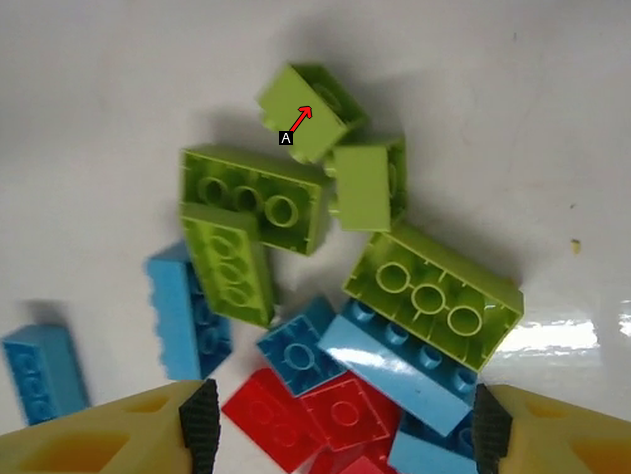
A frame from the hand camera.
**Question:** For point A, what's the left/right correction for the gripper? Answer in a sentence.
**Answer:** Seen from the wrist camera, point A is offset from the fingertips by 1.3 cm left.

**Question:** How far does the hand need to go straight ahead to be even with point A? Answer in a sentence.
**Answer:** The approach depth from the fingertips to point A is about 10.6 cm.

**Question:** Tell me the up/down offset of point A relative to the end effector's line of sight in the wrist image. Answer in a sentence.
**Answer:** Aligning the fingers with point A, as seen in the wrist camera, takes a vertical move of 3.2 cm up.

